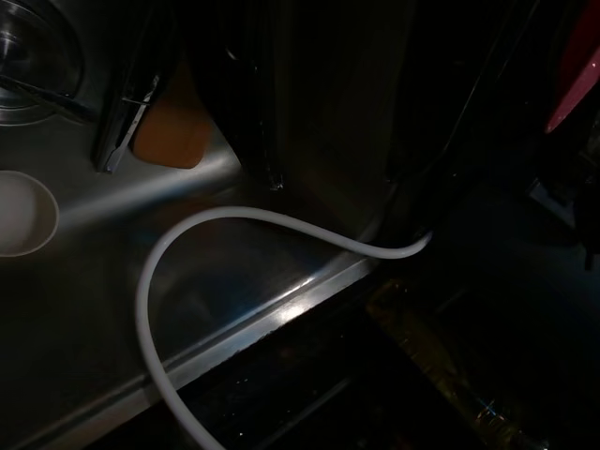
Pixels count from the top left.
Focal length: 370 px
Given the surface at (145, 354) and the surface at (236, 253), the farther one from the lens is the surface at (236, 253).
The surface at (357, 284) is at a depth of 428 mm.
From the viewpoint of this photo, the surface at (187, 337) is 344 mm away.
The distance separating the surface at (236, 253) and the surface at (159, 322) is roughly 105 mm.
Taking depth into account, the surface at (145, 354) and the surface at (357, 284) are 232 mm apart.
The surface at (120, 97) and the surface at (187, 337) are 233 mm apart.
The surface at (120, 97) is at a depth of 343 mm.
